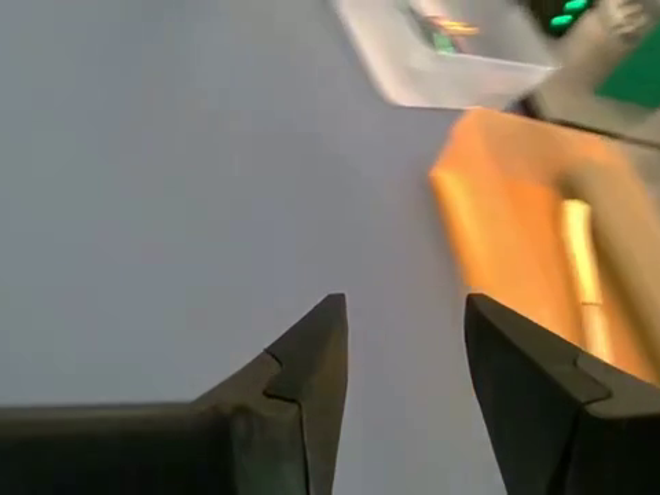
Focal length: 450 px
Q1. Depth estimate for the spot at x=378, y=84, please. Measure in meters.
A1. 0.411

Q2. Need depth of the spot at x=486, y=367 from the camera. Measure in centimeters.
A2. 8.8

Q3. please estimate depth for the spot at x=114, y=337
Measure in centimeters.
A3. 22.2

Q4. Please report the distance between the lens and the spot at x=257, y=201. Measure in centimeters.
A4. 29.3

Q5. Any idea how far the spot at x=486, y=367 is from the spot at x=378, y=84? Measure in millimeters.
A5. 368

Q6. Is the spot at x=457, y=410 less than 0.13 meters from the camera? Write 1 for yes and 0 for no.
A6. 0

